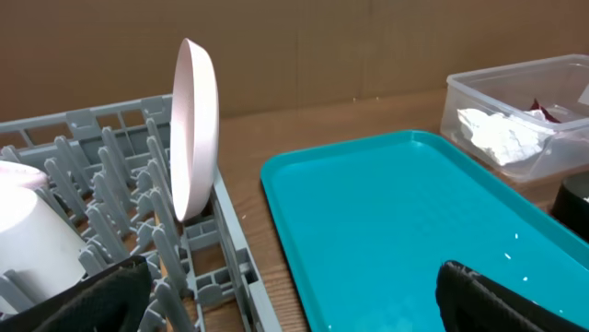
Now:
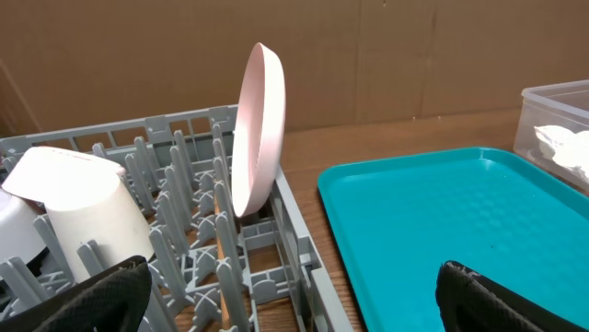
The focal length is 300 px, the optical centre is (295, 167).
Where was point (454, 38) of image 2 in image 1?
[389, 21]
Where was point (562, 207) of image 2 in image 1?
[476, 186]
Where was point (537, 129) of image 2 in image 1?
[459, 112]
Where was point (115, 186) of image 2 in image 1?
[32, 206]
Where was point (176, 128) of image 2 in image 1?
[104, 124]
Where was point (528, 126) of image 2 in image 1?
[452, 109]
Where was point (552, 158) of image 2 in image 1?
[471, 139]
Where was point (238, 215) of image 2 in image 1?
[179, 219]
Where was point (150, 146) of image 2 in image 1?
[75, 143]
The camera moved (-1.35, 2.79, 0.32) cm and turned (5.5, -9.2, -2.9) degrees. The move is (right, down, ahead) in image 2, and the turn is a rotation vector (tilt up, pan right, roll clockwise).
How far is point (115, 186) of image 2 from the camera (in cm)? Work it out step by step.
Same point in image 1: (32, 206)
Lens distortion: small
With the camera's turn undone = (32, 206) rotated by (-5.5, 9.2, 2.9) degrees = (102, 219)
Shift in y = 219 - 186 = 33 px
Pixels from centre = 219 - 167 = 52 px
Depth = (focal length * move down - pixels from centre * move ahead) / shift = (300 * 2.79 - 52 * 0.32) / 33 = (837 - 16.64) / 33 = 820.36 / 33 = 24.9 cm
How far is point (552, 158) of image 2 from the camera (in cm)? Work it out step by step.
Same point in image 1: (471, 139)
Lens distortion: small
With the camera's turn undone = (471, 139) rotated by (-5.5, 9.2, 2.9) degrees = (543, 178)
Shift in y = 178 - 158 = 20 px
Pixels from centre = 178 - 167 = 11 px
Depth = (focal length * move down - pixels from centre * move ahead) / shift = (300 * 2.79 - 11 * 0.32) / 20 = (837 - 3.52) / 20 = 833.48 / 20 = 41.7 cm
